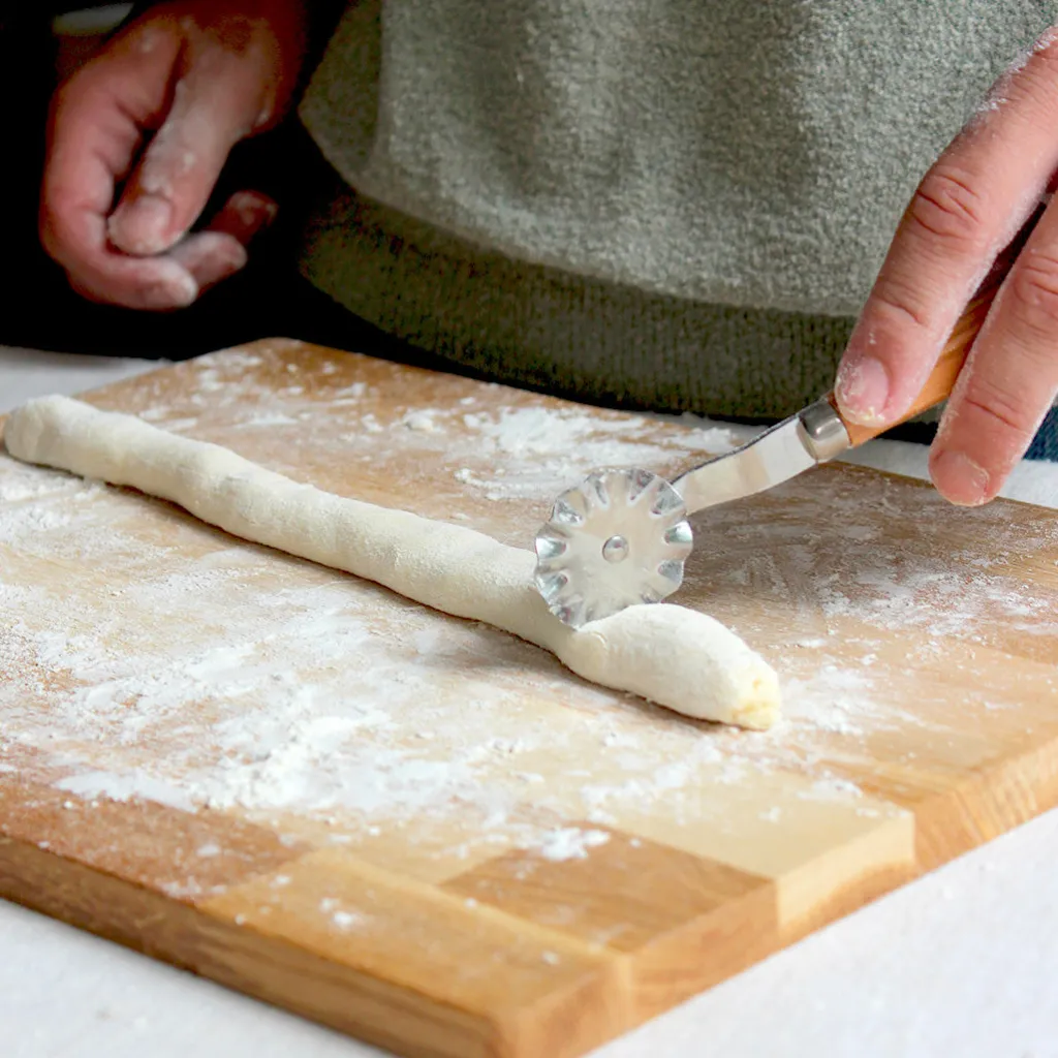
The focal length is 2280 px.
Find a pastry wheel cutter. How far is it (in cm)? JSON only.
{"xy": [652, 511], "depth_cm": 50.3}
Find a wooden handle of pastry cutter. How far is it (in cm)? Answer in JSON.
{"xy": [942, 365], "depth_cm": 50.9}
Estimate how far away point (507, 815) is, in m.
0.447
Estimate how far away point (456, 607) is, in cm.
53.0
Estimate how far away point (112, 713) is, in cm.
49.0
